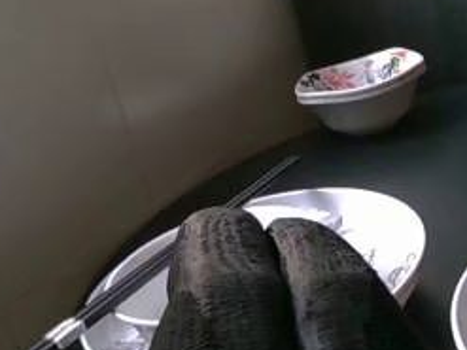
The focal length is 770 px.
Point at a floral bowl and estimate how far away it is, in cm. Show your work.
Position in the image: (360, 97)
Endpoints: (313, 110), (415, 81)
Span in the image = sqrt((415 - 313)^2 + (110 - 81)^2) = 106 px
Actual span ≈ 10.0 cm
Depth = focal length * actual span / span in the image = 770 * 10.0 / 106 = 72.6 cm
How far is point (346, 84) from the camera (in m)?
0.812
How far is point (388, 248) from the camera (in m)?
0.462
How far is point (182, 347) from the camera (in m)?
0.069
